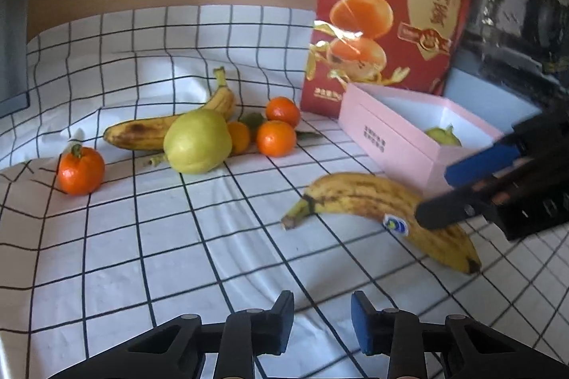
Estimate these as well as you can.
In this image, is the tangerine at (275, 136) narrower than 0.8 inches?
no

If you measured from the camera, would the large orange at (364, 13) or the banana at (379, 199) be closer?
the banana

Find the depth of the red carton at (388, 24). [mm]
349 millimetres

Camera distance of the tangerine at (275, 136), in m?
0.300 metres

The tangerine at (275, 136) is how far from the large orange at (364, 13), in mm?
232 millimetres

